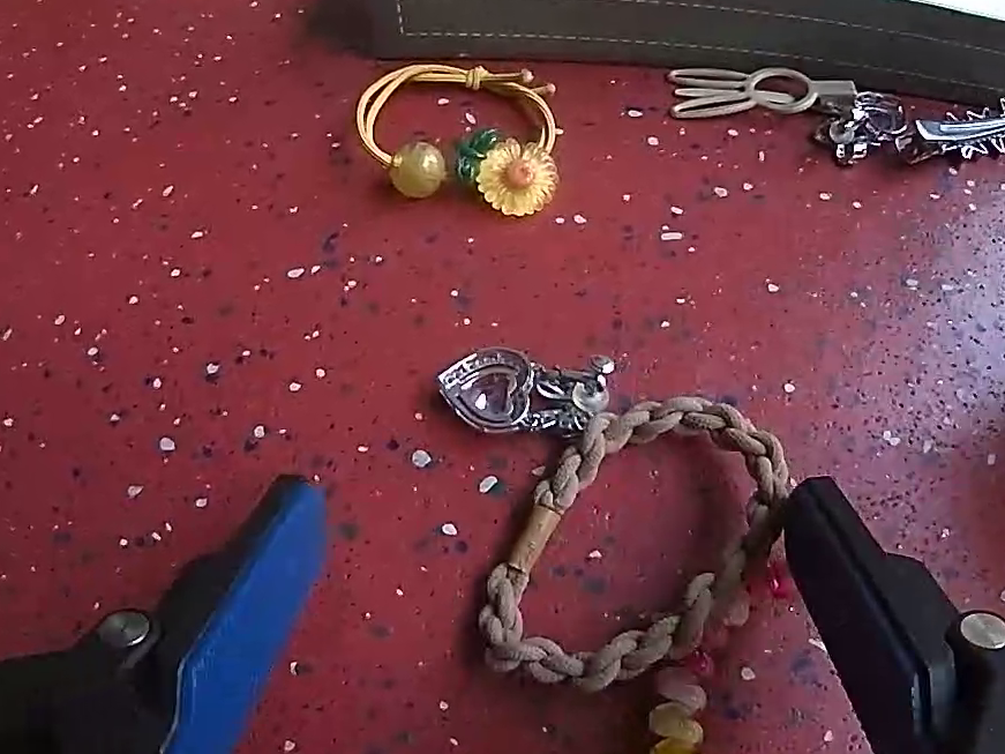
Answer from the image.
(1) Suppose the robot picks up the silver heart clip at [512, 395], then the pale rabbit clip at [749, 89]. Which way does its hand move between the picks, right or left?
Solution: right
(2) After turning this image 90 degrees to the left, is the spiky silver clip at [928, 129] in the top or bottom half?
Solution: top
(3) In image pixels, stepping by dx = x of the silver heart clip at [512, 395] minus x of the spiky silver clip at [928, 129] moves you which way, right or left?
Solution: left
